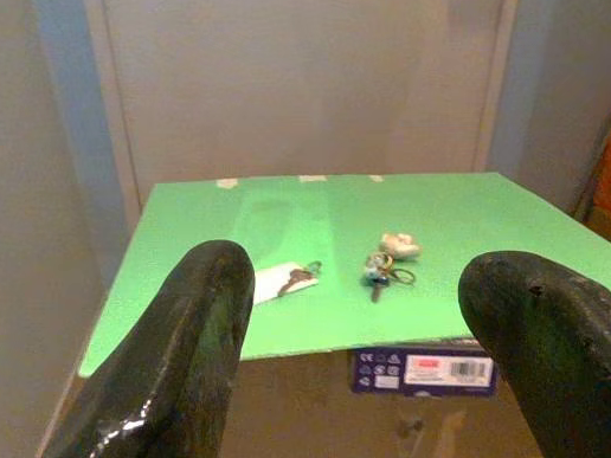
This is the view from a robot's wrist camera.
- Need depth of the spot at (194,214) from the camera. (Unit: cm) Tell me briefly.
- Roughly 65.6 centimeters from the viewpoint.
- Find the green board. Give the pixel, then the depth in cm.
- (304,211), 66.8 centimeters
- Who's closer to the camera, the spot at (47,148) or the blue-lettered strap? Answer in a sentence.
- I can't see the blue-lettered strap here.
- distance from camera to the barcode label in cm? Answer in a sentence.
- That's 39.9 centimeters.
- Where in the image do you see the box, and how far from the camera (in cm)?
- (424,455), 58.8 centimeters
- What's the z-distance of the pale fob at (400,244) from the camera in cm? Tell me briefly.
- Somewhere near 52.0 centimeters.
